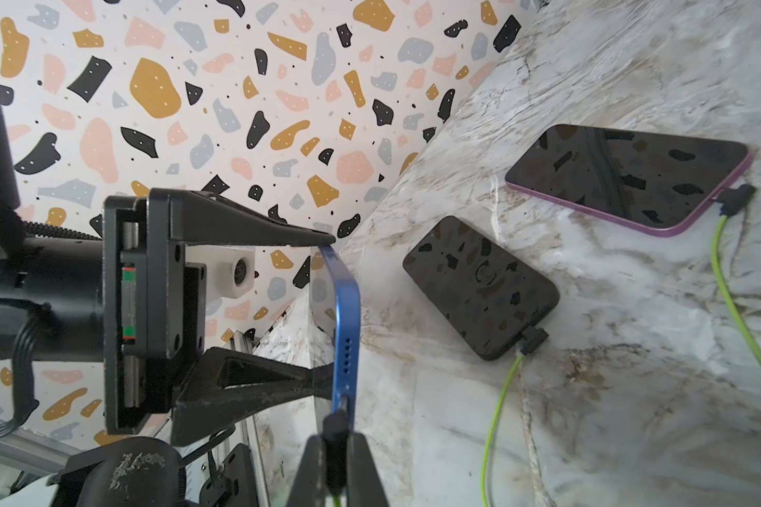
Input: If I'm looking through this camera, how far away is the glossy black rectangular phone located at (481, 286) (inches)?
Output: 11.2 inches
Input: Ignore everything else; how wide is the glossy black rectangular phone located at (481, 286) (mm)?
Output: 70 millimetres
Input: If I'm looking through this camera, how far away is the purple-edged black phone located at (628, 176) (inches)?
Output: 9.9 inches
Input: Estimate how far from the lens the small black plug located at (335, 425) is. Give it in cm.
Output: 9.1 centimetres
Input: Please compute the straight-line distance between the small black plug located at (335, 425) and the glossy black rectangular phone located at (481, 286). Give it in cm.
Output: 22.8 centimetres
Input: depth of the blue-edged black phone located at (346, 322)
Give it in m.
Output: 0.103 metres
